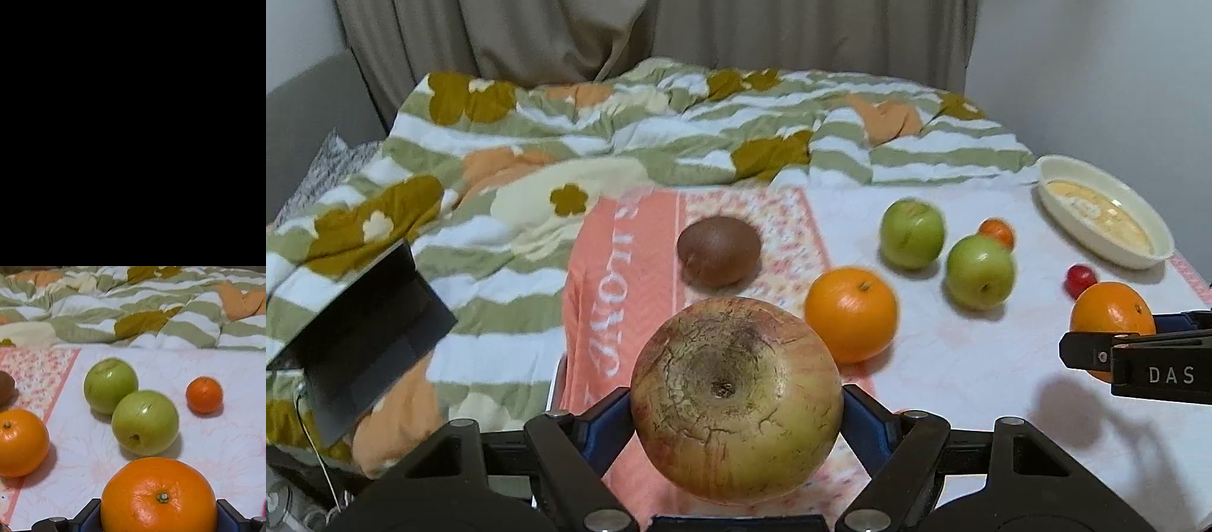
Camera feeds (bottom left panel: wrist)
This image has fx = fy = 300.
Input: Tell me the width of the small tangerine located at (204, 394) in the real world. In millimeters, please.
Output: ~35 millimeters
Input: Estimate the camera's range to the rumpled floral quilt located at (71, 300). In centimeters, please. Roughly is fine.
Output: ~85 centimeters
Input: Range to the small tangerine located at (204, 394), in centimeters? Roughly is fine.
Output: ~27 centimeters
